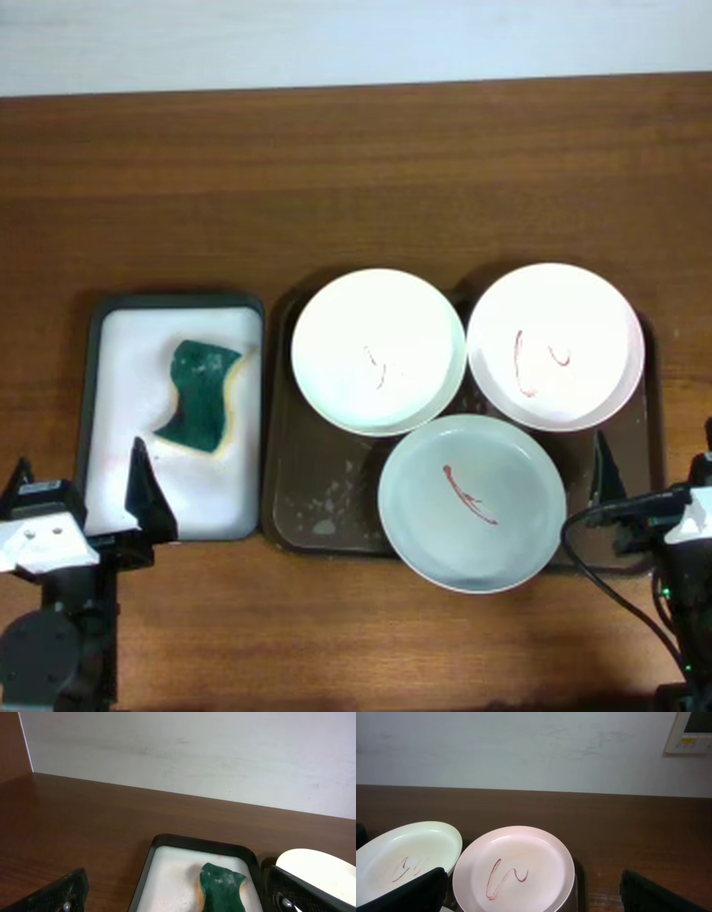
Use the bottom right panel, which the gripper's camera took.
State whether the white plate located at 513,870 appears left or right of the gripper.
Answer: Left for the white plate located at 513,870.
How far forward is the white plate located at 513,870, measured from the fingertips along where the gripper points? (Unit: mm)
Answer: Around 154 mm to go.
